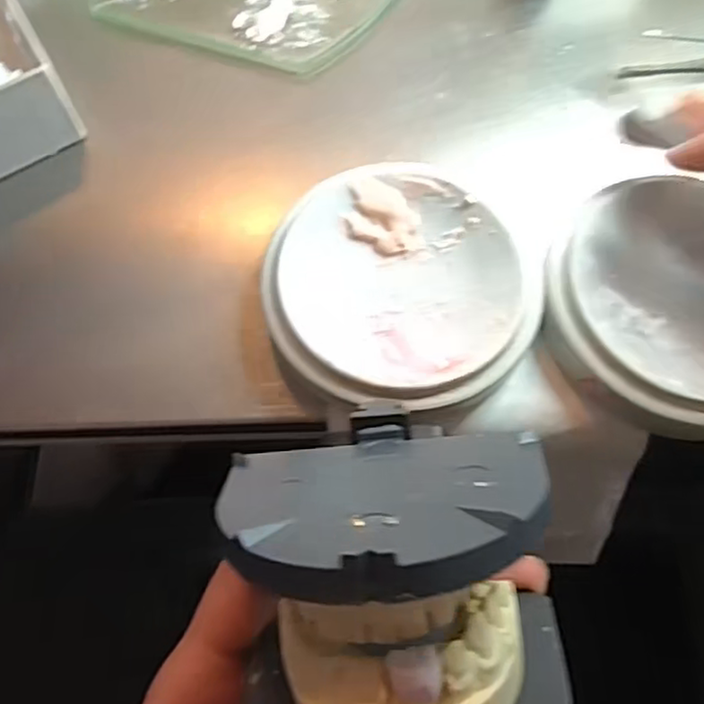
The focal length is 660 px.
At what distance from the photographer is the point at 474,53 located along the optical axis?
0.289 metres

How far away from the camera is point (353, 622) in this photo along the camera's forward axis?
0.131 metres

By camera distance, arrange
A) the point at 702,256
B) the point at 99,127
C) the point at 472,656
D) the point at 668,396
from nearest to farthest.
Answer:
the point at 472,656
the point at 668,396
the point at 702,256
the point at 99,127

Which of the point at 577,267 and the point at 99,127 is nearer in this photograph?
the point at 577,267

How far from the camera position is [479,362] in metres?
0.212

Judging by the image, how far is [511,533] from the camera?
0.392 feet

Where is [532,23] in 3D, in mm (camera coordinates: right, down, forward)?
(82, -151, 297)

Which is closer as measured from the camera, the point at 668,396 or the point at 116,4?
the point at 668,396

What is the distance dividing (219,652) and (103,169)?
7.70 inches

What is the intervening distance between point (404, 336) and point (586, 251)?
0.226ft

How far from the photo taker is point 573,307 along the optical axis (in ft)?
0.721

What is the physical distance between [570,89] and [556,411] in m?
0.143

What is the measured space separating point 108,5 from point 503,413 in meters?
0.246

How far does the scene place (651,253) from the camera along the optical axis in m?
0.236

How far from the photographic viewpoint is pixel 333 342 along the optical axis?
0.708 feet

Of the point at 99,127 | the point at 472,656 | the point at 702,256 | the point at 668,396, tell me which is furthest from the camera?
the point at 99,127

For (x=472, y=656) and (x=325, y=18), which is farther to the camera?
(x=325, y=18)

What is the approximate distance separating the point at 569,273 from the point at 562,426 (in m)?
0.051

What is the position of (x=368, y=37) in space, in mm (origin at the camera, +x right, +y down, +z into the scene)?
(7, -141, 285)

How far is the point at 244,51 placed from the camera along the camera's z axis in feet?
0.910

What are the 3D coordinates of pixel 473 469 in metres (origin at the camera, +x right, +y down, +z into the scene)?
(0.025, 0.024, 0.145)

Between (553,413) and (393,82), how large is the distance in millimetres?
155

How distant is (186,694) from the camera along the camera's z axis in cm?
16.4
